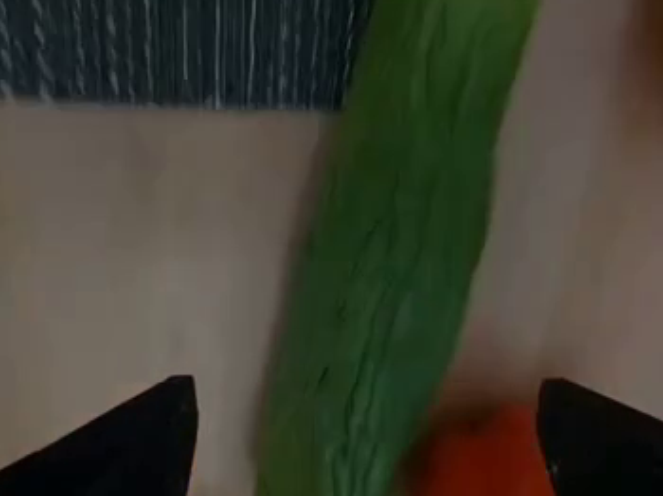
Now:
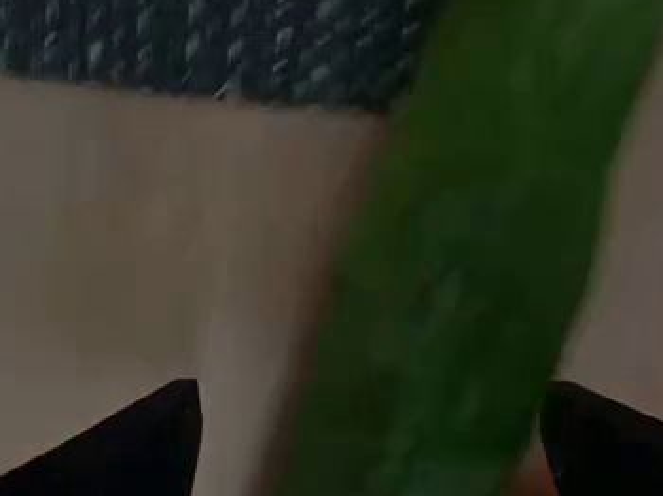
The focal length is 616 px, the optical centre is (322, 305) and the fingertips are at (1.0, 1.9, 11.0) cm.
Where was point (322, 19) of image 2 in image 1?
[284, 40]
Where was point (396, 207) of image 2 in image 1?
[346, 180]
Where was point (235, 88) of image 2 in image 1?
[220, 98]
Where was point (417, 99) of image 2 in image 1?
[356, 98]
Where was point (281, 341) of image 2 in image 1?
[271, 285]
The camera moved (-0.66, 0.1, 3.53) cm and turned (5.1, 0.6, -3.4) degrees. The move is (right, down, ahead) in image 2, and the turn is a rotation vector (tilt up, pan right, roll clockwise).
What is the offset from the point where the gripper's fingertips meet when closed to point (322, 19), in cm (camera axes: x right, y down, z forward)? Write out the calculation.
In image 1: (284, 40)
Lens distortion: small
Corrected for the turn = (284, 40) rotated by (-5.1, -0.6, 3.4) degrees = (293, 101)
Disparity in y = 101 - 19 = 82 px
Pixels from centre = 101 - 305 = -204 px
Depth = (focal length · move down - pixels from centre · move ahead) / disparity = (616 · 0.1 - (-204) · 3.53) / 82 = (61.6 - (-720.12)) / 82 = 781.72 / 82 = 9.5 cm
Right of the camera = (x - centre x) · depth / focal length = (322 - 322) · 9.5 / 616 = 0.0 cm
Down from the camera = (y - centre y) · depth / focal length = (19 - 305) · 9.5 / 616 = -4.4 cm
Offset = (right, down, depth) - fingertips = (0.0, -4.4, 9.5) - (1.0, 1.9, 11.0) = (-1.0, -6.3, -1.5) cm
Would the fingertips close on that exact spot? no
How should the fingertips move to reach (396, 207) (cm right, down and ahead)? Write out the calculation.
In image 1: (346, 180)
Lens distortion: small
Corrected for the turn = (346, 180) rotated by (-5.1, -0.6, 3.4) degrees = (345, 238)
Disparity in x = 345 - 396 = -51 px
Pixels from centre = 345 - 322 = 23 px
Depth = (focal length · move right - pixels from centre · move ahead) / disparity = (616 · (-0.66) - 23 · 3.53) / (-51) = (-406.56 - 81.19) / (-51) = -487.75 / (-51) = 9.6 cm
Right of the camera = (x - centre x) · depth / focal length = (396 - 322) · 9.6 / 616 = 1.2 cm
Down from the camera = (y - centre y) · depth / focal length = (207 - 305) · 9.6 / 616 = -1.5 cm
Offset = (right, down, depth) - fingertips = (1.2, -1.5, 9.6) - (1.0, 1.9, 11.0) = (0.2, -3.4, -1.4) cm
Would the fingertips close on that exact spot? no
